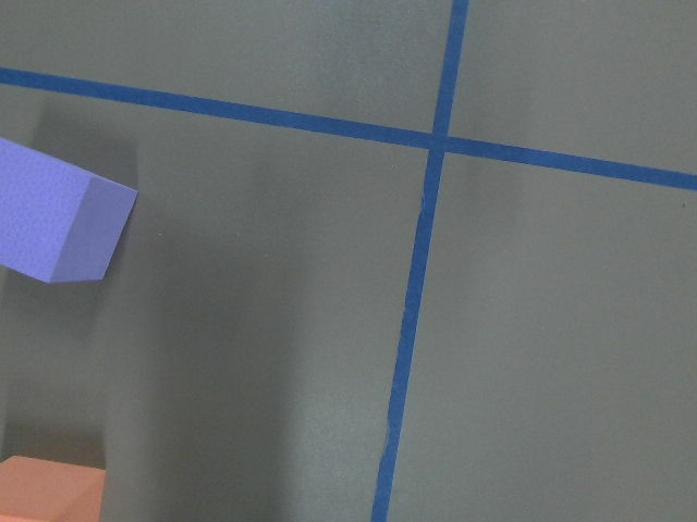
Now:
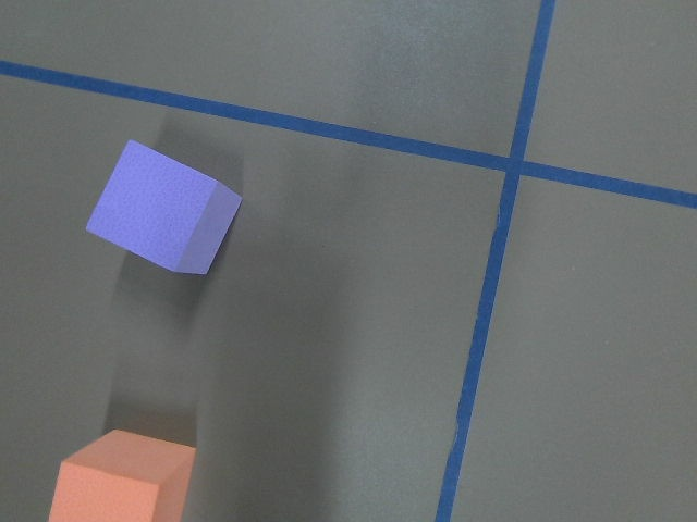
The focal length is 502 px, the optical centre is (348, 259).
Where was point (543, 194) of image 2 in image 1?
[471, 172]
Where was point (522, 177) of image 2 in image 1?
[446, 155]
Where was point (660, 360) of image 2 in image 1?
[599, 344]
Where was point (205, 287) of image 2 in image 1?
[102, 293]
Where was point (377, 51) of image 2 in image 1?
[281, 18]
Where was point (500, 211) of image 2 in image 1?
[424, 193]
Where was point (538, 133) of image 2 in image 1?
[462, 104]
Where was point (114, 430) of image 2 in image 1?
[12, 456]
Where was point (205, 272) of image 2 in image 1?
[100, 277]
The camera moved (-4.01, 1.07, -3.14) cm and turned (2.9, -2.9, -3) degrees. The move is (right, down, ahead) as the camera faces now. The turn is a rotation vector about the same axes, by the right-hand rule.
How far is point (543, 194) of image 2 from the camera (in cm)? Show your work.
Same point in image 1: (471, 172)
Lens distortion: small
With the camera's turn undone = (471, 172) rotated by (-2.9, 2.9, 3) degrees = (501, 204)
Disparity in x = 501 - 543 = -42 px
Pixels from centre = 501 - 348 = 153 px
Depth = (focal length * move right - pixels from centre * move ahead) / disparity = (502 * (-4.01) - 153 * (-3.14)) / (-42) = (-2013.02 - (-480.42)) / (-42) = -1532.6 / (-42) = 36.5 cm
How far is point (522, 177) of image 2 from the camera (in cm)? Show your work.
Same point in image 1: (446, 155)
Lens distortion: small
With the camera's turn undone = (446, 155) rotated by (-2.9, 2.9, 3) degrees = (476, 186)
Disparity in x = 476 - 522 = -46 px
Pixels from centre = 476 - 348 = 128 px
Depth = (focal length * move right - pixels from centre * move ahead) / disparity = (502 * (-4.01) - 128 * (-3.14)) / (-46) = (-2013.02 - (-401.92)) / (-46) = -1611.1 / (-46) = 35.0 cm
